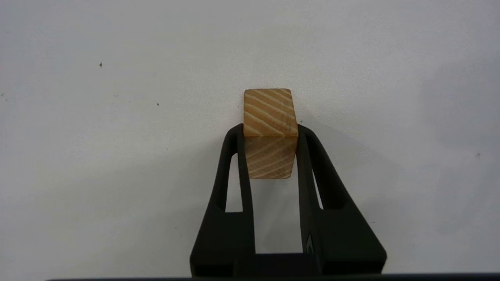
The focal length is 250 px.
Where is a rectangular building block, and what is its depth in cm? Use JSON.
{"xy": [270, 121], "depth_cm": 11.5}
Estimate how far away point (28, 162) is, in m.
0.15
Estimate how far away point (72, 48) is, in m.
0.14
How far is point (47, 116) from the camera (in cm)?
14.7
